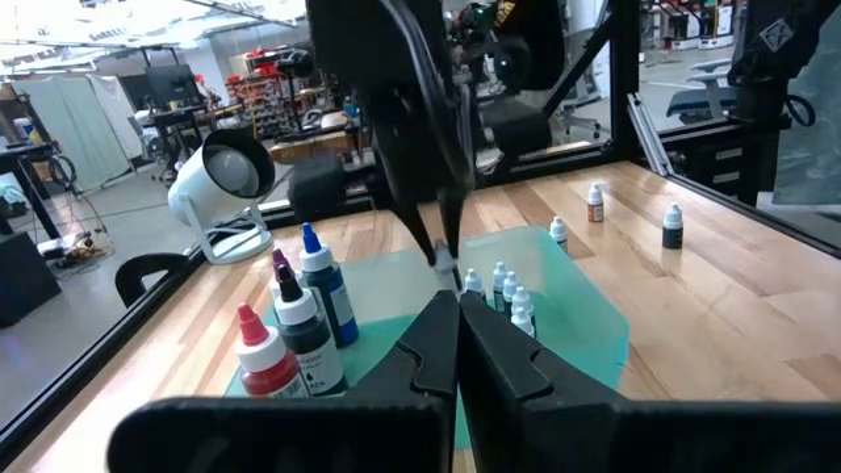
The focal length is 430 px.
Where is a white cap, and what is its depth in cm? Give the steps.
Location: (296, 310)
Edges: (278, 315), (314, 300)
Span in the image = √((314 - 278)² + (315 - 300)²) = 39 px
True span ≈ 2.6 cm
Distance = focal length · true span / span in the image = 430 · 2.6 / 39 = 28.7 cm
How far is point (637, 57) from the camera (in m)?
0.730
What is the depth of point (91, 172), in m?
3.970
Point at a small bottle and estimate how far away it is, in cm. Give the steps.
Location: (673, 221)
Edges: (672, 202), (672, 248)
Span in the image = 248 - 202 = 46 px
True span ≈ 5.0 cm
Distance = focal length · true span / span in the image = 430 · 5.0 / 46 = 46.7 cm
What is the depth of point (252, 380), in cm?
25.0
